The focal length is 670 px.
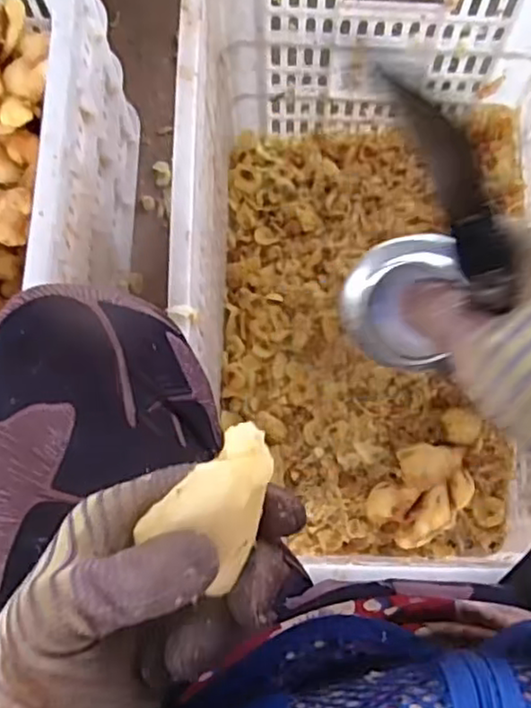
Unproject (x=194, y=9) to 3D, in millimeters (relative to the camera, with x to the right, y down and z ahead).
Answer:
(-54, -264, 571)

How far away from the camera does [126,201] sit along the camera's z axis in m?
0.812

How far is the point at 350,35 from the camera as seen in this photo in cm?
68.0

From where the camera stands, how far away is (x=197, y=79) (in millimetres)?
566

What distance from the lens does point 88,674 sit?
0.226 metres

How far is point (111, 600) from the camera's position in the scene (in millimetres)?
218

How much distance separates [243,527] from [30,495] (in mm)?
138

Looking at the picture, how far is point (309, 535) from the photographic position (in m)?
0.699

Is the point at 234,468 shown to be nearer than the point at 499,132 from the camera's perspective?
Yes

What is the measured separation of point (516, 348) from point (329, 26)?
51.6 centimetres

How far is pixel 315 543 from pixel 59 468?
0.427 meters

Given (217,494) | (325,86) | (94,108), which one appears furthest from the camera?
(325,86)

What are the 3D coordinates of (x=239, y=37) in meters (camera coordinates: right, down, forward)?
(-0.022, -0.293, 0.682)

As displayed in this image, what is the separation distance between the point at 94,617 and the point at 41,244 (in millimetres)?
371

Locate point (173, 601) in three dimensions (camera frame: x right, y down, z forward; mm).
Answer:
(-31, 84, 220)

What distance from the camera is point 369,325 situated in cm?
30.9

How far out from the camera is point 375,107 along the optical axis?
2.556 feet

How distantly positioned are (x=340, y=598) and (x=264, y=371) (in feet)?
1.409

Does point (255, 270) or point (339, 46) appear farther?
point (255, 270)

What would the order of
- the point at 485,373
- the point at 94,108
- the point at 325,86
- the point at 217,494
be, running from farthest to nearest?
the point at 325,86 → the point at 94,108 → the point at 485,373 → the point at 217,494

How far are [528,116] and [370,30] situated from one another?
0.188 metres

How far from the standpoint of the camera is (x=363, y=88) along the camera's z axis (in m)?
0.744

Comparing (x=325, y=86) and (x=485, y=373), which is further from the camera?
(x=325, y=86)
